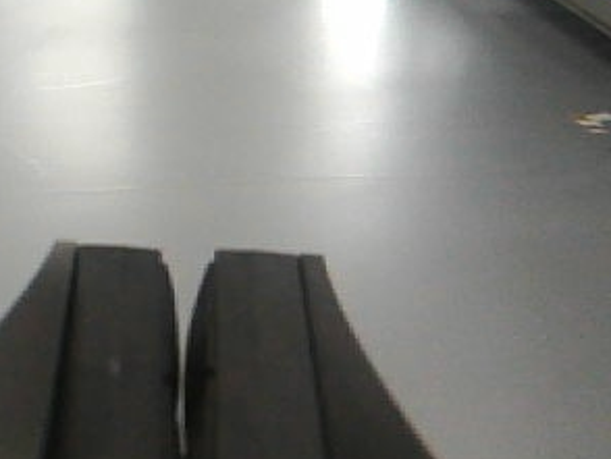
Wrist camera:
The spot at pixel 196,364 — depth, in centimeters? 10.1 cm
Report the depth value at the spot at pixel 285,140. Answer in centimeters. 231.2 cm
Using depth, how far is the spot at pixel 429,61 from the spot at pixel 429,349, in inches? 51.2 in
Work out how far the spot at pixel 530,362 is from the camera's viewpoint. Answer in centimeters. 169.1 cm
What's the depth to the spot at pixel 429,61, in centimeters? 281.4 cm
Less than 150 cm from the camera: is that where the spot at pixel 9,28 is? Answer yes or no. No
